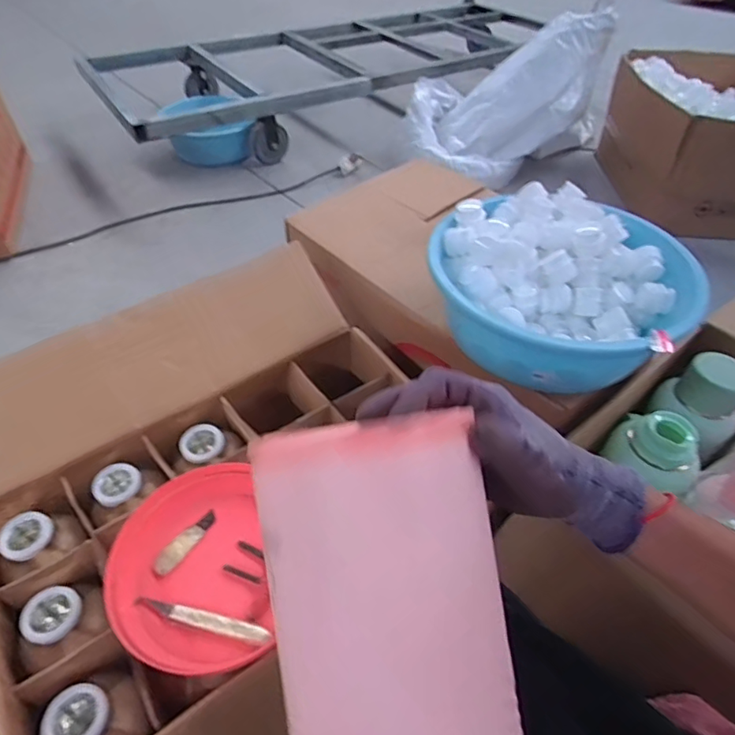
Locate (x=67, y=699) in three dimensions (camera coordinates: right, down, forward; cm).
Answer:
(-29.7, 32.9, 50.8)

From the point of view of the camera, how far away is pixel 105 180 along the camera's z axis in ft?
5.800

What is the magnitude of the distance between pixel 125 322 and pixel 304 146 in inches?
59.86

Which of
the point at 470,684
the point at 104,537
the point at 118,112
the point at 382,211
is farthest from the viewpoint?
the point at 118,112

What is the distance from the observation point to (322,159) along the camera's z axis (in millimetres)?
1982

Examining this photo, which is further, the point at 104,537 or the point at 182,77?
the point at 182,77

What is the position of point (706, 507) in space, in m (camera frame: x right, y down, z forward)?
(0.429, 0.177, 0.650)

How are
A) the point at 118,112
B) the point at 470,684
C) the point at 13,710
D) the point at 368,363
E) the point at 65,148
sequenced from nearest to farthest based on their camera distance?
the point at 470,684
the point at 13,710
the point at 368,363
the point at 118,112
the point at 65,148

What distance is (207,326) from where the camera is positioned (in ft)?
2.730

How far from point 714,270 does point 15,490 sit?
1.593 m

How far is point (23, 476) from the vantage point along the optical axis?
2.222 feet

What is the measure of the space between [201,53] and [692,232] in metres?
1.827

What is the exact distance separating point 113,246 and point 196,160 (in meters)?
0.489

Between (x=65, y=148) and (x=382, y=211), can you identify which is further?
(x=65, y=148)

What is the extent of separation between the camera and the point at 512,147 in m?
1.583

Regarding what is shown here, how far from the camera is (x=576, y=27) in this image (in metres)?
1.504

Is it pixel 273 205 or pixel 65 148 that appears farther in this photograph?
pixel 65 148

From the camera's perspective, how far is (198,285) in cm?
85.1

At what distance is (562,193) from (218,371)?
604mm

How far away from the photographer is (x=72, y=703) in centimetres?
50.9

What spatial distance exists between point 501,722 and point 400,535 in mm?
113

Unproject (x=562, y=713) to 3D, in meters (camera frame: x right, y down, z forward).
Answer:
(0.140, 0.248, 0.368)

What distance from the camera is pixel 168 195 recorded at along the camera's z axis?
1.689 metres
